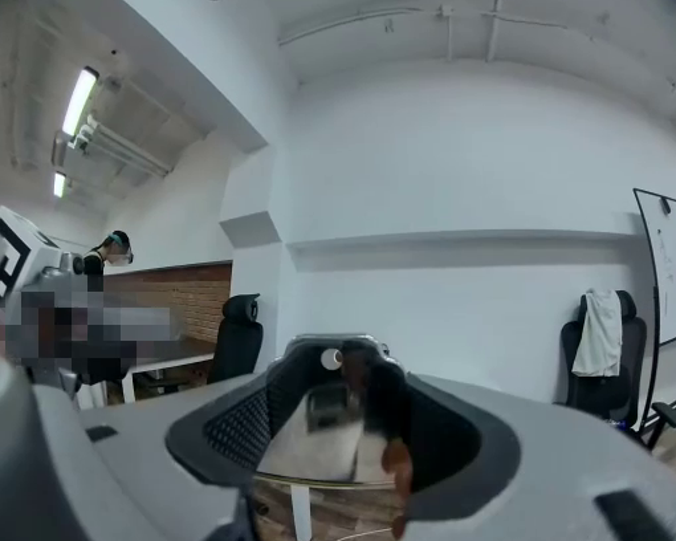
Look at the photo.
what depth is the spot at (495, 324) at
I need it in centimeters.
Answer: The camera is 89.6cm from the spot at (495, 324).
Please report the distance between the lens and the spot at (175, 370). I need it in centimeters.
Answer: It's about 155.4cm away.
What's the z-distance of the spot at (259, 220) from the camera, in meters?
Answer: 1.115m from the camera.
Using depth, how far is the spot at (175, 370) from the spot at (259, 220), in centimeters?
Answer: Around 181.0cm, point to point.
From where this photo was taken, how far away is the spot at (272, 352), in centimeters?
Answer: About 105.6cm from the camera.
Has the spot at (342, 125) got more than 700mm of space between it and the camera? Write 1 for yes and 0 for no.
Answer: 1
